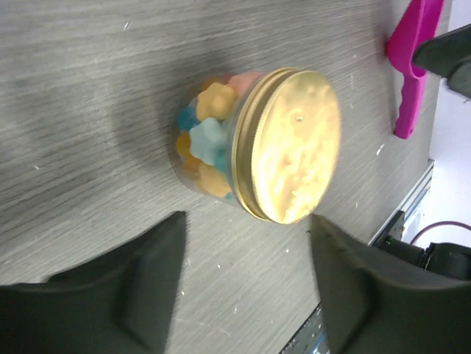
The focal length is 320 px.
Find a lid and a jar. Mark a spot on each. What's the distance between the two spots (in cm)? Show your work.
Lid: pixel (288, 129), depth: about 15.4 cm
Jar: pixel (257, 123), depth: about 14.0 cm
Difference across the image: about 1.5 cm
Depth difference = 15.4 - 14.0 = 1.4 cm
Distance = sqrt(difference across the image^2 + depth difference^2) = sqrt(1.5^2 + 1.4^2) = 2.1 cm
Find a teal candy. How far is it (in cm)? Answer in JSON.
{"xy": [188, 122], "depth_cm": 16.9}
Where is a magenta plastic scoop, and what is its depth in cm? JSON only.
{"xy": [416, 29], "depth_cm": 33.1}
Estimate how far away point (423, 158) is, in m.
0.66
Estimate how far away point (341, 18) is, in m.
0.29
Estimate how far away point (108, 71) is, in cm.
15.0
